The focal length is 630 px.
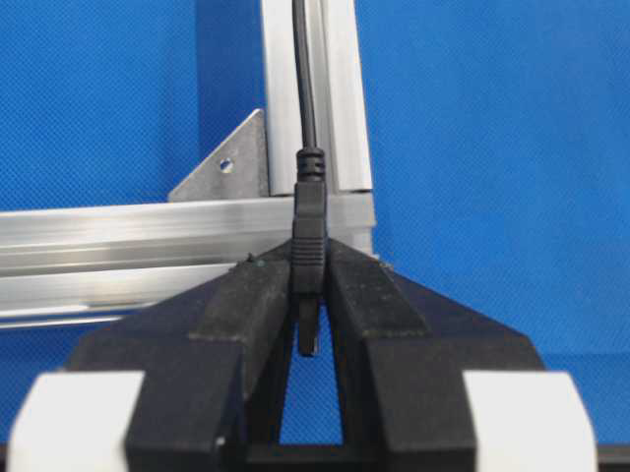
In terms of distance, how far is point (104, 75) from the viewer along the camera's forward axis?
212mm

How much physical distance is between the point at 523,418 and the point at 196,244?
0.12 meters

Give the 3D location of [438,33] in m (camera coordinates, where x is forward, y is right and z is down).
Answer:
(0.227, 0.049, -0.072)

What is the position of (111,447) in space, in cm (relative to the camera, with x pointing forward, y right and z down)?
(6.1, -1.9, 2.1)

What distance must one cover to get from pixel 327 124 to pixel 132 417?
13.5 centimetres

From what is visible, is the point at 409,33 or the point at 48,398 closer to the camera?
the point at 48,398

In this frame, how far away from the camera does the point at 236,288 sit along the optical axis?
4.02 inches

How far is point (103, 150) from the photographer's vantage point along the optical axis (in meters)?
0.20

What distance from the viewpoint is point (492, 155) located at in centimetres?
21.4

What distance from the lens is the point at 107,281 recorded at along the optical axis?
0.548 feet

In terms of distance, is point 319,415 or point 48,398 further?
point 319,415

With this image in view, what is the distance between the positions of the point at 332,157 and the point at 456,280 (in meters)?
0.06

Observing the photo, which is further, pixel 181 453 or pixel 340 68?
pixel 340 68

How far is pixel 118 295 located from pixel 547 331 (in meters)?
0.13

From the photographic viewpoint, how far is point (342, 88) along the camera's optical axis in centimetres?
18.6

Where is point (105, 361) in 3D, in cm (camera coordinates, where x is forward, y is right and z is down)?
(7.2, -2.3, 1.5)

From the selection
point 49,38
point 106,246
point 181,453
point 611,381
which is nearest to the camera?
point 181,453

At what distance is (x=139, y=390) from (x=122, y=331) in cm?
1.3

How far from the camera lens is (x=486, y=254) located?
0.20 metres

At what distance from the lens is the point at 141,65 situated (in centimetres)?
21.4

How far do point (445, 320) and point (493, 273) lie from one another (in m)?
0.12

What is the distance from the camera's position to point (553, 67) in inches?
8.91

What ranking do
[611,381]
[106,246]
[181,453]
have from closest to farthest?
[181,453]
[106,246]
[611,381]
